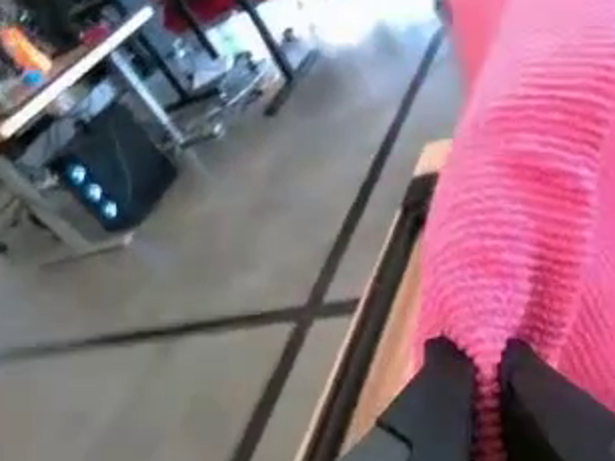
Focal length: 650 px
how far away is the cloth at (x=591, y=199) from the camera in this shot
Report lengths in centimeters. Somewhere near 10.0cm.
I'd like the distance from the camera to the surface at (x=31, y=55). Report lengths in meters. The surface at (x=31, y=55) sits about 4.133m away.
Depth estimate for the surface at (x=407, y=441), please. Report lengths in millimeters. It's 68mm away.
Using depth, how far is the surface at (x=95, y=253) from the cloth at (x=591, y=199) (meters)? Close to 4.217m.
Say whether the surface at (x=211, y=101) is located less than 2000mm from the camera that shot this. No.
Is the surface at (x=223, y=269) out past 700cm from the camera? No.
